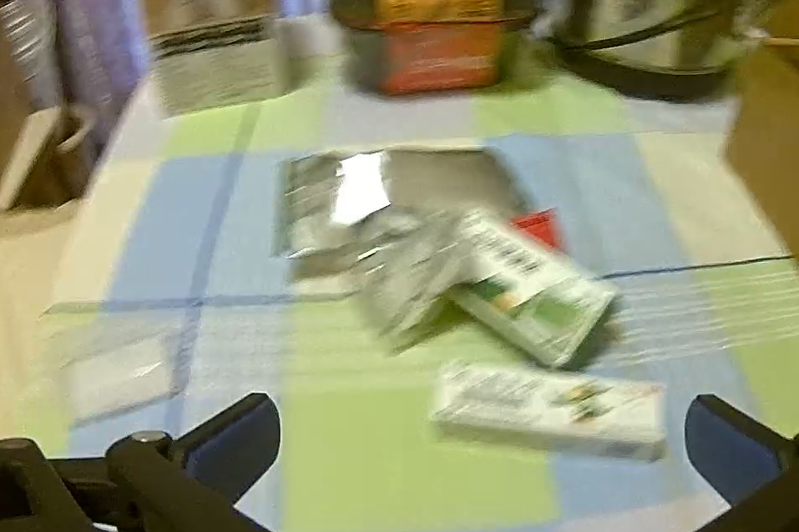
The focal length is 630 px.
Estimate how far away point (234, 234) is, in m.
0.45
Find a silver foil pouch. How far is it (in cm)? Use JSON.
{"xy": [396, 196], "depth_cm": 41.7}
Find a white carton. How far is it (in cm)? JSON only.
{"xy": [208, 0], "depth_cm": 48.2}
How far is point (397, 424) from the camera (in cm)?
34.6
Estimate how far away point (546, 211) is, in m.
0.45
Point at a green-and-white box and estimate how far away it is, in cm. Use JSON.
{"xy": [538, 296], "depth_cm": 37.3}
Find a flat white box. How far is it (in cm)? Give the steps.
Pixel: (550, 410)
Endpoints: (434, 395), (662, 423)
Size in pixels = sqrt((662 - 434)^2 + (423 - 395)^2) = 230 px
Real size: about 12.7 cm
Distance = focal length * real size / size in pixels = 630 * 12.7 / 230 = 34.8 cm
